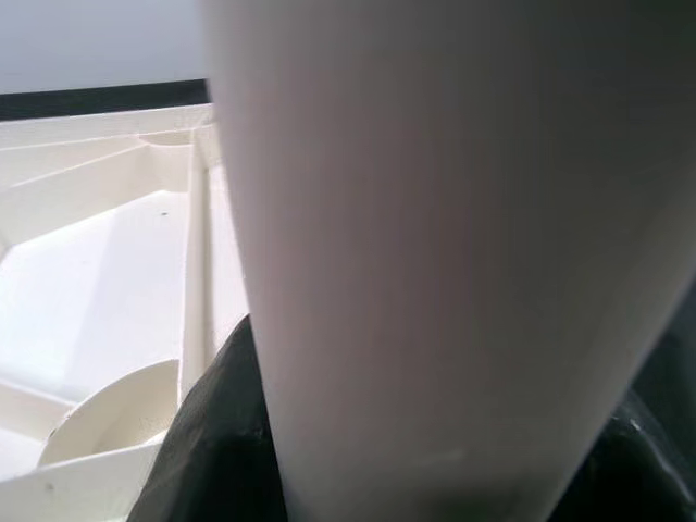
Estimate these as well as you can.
- depth at the point at 340,335: 5.5 centimetres.
- the leg at 435,218 distance from lens: 4.5 centimetres.
- estimated depth of the point at 492,92: 4.0 centimetres.
- sensor-to-point at 146,168 distance: 27.1 centimetres.
